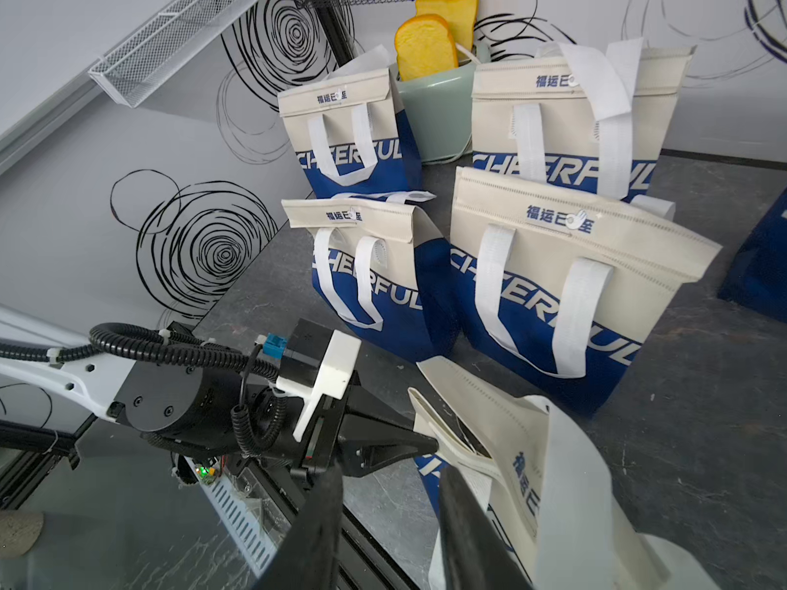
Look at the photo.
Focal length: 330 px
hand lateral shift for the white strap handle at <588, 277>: Right: 145 millimeters.
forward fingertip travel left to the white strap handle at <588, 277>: 162 millimeters.
